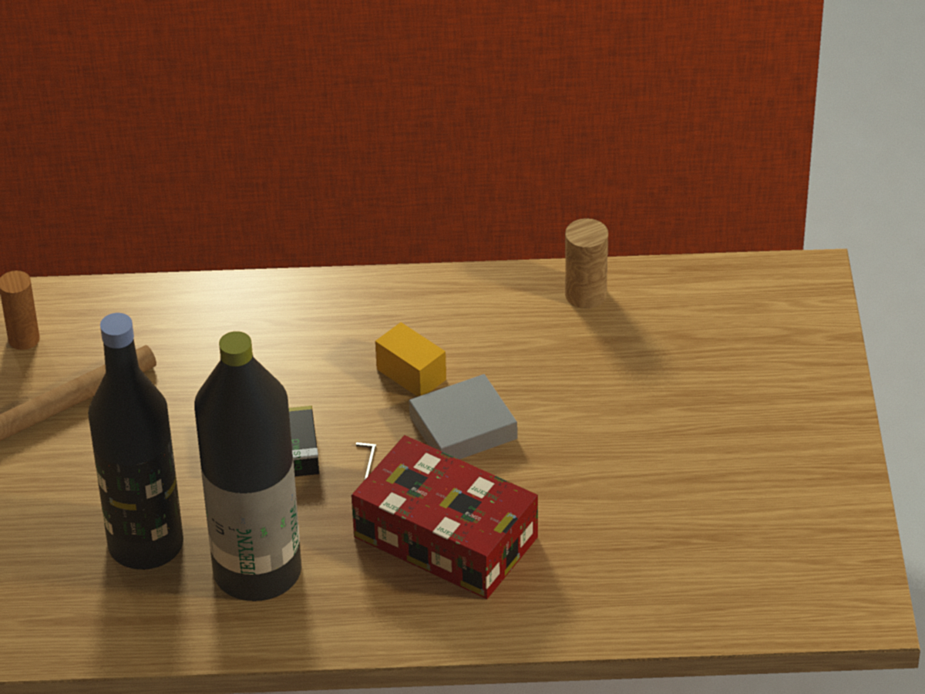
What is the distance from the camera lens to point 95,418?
288.9cm

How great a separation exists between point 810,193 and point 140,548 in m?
1.90

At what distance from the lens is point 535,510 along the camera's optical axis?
299.8 cm

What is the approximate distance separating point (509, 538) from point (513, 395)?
249 millimetres

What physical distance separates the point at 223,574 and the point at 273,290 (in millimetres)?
433

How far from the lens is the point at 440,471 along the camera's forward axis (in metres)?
3.01

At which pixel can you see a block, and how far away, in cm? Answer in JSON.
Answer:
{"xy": [411, 360], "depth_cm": 315.6}

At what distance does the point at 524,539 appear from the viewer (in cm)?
300.3

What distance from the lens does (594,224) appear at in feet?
10.60

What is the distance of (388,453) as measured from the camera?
303.2cm

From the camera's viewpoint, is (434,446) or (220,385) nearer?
(220,385)

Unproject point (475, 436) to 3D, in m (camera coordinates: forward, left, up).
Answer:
(3.099, -0.013, -0.090)

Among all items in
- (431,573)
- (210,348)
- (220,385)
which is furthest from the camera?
(210,348)

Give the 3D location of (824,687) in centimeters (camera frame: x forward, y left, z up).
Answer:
(395.0, -46.9, -44.1)

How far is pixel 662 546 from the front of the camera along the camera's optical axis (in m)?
3.02

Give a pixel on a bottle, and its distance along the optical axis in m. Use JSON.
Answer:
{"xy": [133, 456], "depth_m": 2.900}

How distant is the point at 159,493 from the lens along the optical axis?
294.9 centimetres

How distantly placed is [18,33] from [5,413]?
578 mm

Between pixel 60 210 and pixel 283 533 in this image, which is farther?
pixel 60 210
